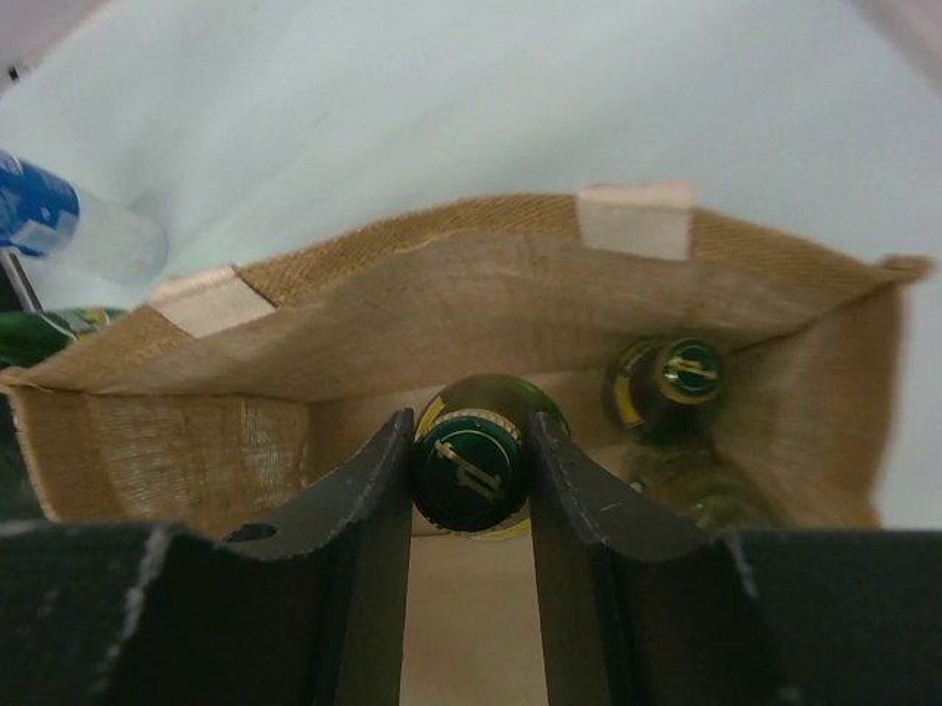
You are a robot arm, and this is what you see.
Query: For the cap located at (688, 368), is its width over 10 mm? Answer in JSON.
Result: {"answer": true}
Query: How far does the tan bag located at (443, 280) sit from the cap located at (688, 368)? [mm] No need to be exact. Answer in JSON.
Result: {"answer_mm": 116}
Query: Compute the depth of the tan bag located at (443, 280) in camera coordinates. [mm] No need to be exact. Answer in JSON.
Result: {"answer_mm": 270}
